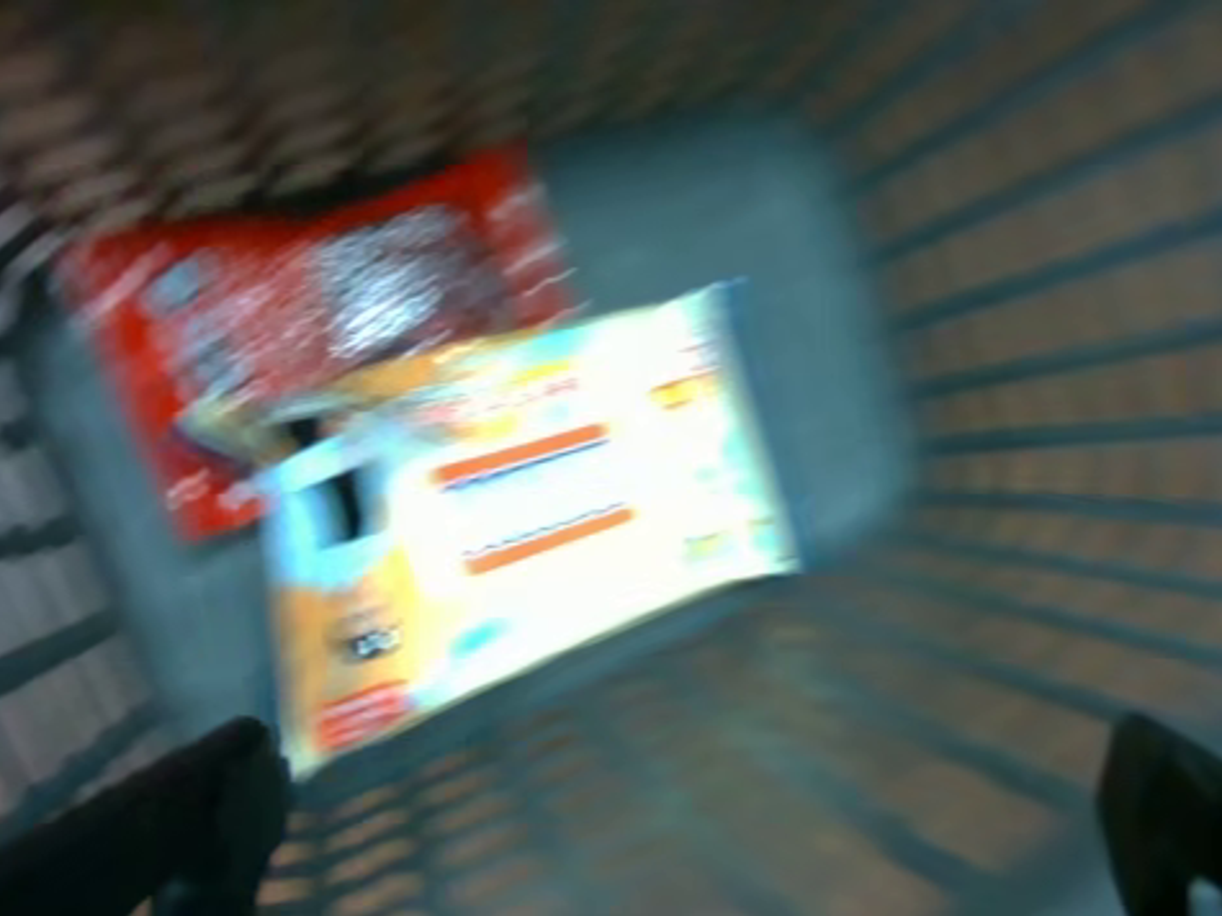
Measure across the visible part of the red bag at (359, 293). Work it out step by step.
Real span: about 17.2 cm
Endpoints: (125, 400), (544, 209)
Apparent span = sqrt((544 - 125)^2 + (400 - 209)^2) = 460 px
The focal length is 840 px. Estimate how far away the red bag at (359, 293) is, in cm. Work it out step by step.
Distance from the camera = focal length * real span / apparent span = 840 * 17.2 / 460 = 31.4 cm
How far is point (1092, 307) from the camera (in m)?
0.320
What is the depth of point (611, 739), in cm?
30.1
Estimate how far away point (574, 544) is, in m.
0.346
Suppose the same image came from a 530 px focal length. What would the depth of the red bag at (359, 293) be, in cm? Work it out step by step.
Distance from the camera = focal length * real span / apparent span = 530 * 17.2 / 460 = 19.8 cm
